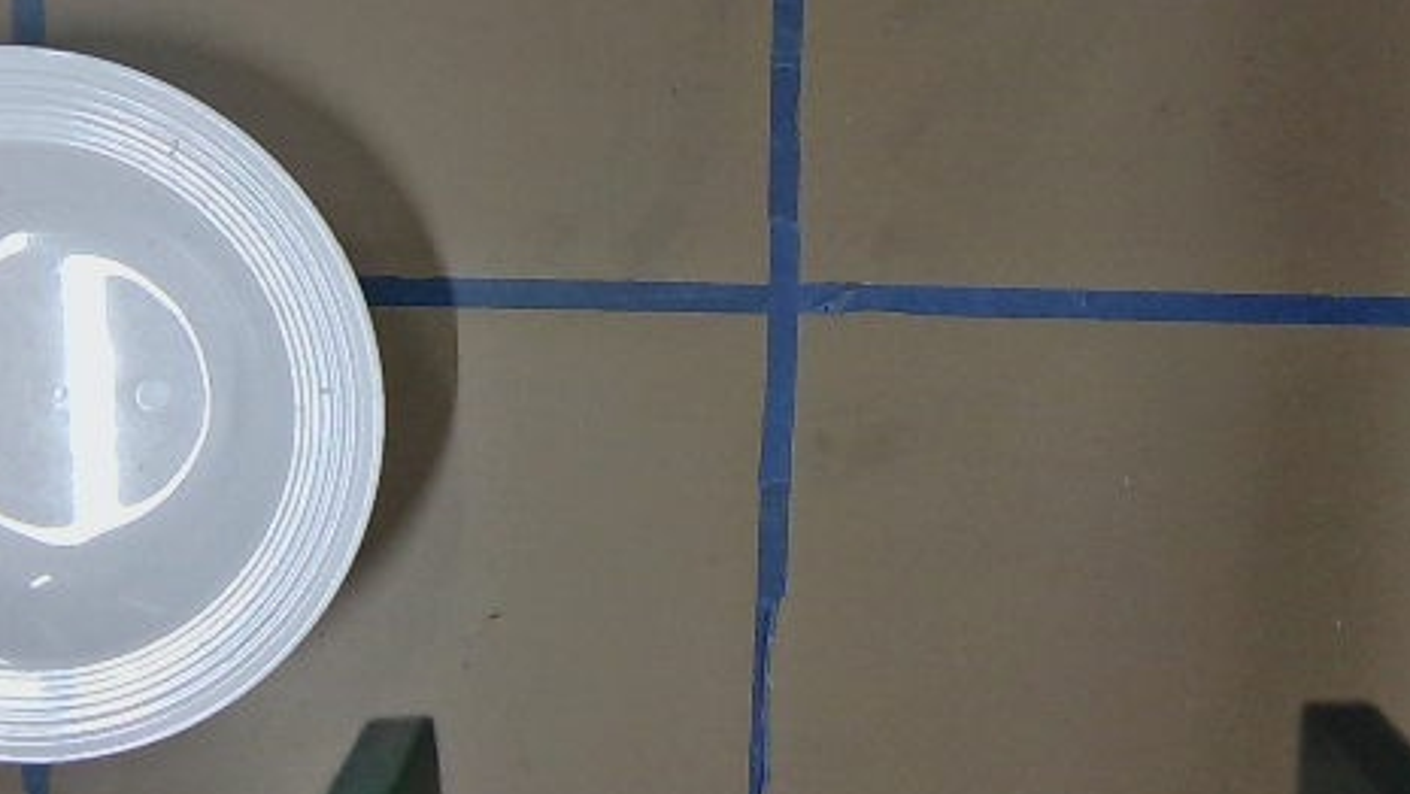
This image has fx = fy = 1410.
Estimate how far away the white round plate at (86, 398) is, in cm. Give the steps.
Real size ≈ 22.2 cm
Edge pixels: (80, 59), (80, 756)
Size in pixels = 756 - 59 = 697 px
Distance = focal length * real size / size in pixels = 1410 * 22.2 / 697 = 44.9 cm
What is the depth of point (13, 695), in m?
0.449
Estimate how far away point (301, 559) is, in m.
0.448
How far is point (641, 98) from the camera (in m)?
0.461
